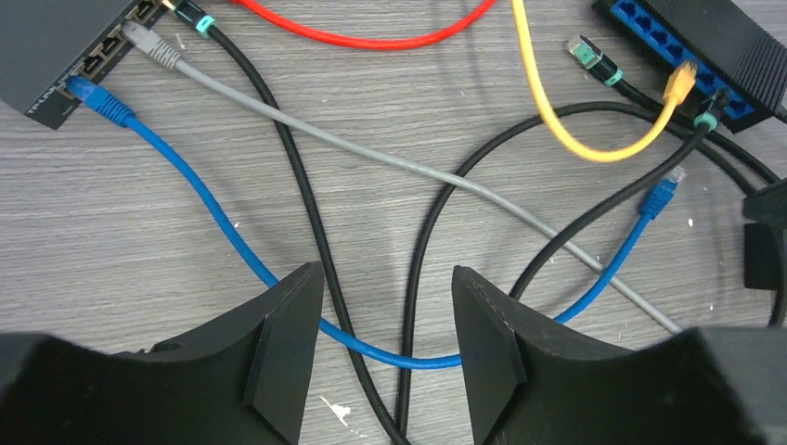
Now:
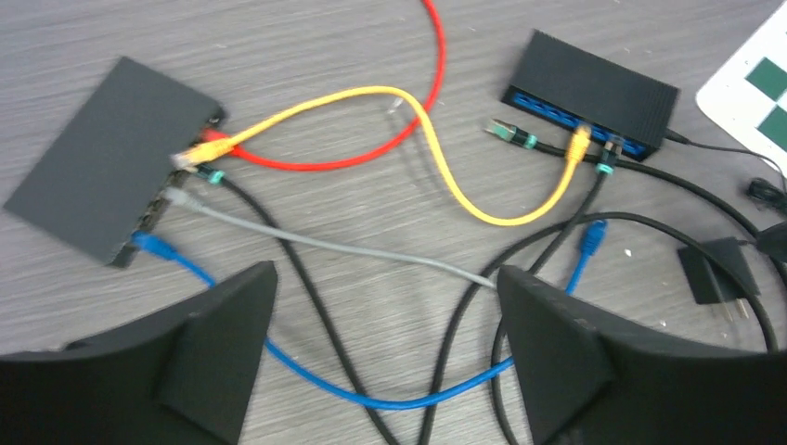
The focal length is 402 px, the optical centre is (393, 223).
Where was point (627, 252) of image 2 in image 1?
[690, 222]
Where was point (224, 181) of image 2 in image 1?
[213, 33]
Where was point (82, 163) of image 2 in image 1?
out of view
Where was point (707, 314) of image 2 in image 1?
[757, 304]
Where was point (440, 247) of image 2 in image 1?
[483, 177]
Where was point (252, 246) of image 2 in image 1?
[243, 131]
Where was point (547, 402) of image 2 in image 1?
on the gripper
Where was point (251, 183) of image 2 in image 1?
[250, 45]
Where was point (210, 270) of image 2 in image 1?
[180, 152]
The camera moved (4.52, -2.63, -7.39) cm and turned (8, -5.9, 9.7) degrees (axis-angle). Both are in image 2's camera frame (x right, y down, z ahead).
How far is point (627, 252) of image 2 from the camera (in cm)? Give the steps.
In image 1: (690, 222)
Lens distortion: small
With the camera's turn undone = (690, 222) rotated by (-8, 5.9, -9.7) degrees = (760, 222)
Disparity in x = 760 - 627 = 133 px
Pixels from centre = 760 - 393 = 367 px
Depth = (focal length * move right - pixels from centre * move ahead) / disparity = (402 * 4.52 - 367 * (-7.39)) / 133 = (1817.04 - (-2712.13)) / 133 = 4529.17 / 133 = 34.1 cm
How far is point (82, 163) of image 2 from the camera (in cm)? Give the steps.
In image 1: out of view, so can't triangulate
Estimated depth: about 32.1 cm
